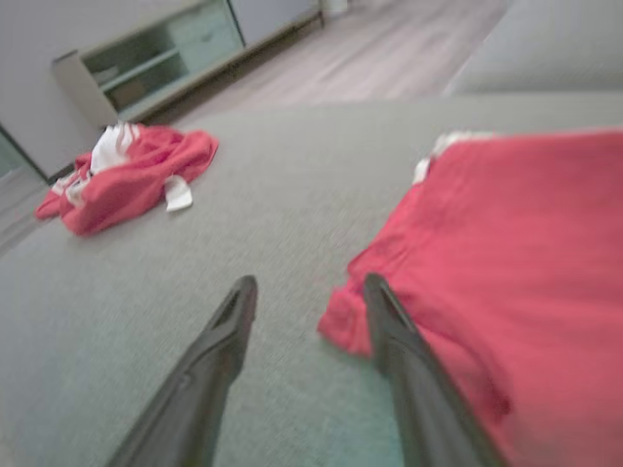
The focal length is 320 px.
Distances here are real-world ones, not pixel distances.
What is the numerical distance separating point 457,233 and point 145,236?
0.883 feet

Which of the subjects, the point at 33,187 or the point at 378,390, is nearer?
the point at 378,390

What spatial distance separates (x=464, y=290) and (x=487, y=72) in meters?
0.48

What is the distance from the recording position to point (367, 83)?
1.52m

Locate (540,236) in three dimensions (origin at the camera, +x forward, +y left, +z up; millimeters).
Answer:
(115, -82, -1)

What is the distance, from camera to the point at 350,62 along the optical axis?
1833 millimetres

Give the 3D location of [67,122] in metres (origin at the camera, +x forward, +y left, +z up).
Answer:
(1.826, 1.394, 0.638)

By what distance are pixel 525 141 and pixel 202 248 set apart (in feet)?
0.70

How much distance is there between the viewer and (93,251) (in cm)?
31.5

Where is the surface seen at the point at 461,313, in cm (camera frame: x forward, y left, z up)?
(11.0, -5.2, -2.8)

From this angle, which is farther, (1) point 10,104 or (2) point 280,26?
(2) point 280,26

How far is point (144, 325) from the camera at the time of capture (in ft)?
0.70

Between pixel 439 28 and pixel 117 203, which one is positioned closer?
pixel 117 203

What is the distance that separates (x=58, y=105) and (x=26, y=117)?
17.5 cm

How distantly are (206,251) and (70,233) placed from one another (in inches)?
9.30

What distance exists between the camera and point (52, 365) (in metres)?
0.23

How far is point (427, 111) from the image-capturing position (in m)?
0.32

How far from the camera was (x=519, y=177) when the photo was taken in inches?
5.00

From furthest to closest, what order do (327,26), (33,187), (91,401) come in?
(327,26), (33,187), (91,401)

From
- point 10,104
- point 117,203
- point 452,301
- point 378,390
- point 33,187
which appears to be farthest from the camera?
point 33,187

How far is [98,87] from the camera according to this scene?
1627mm

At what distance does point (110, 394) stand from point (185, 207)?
17.5cm

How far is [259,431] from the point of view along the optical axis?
0.14 m
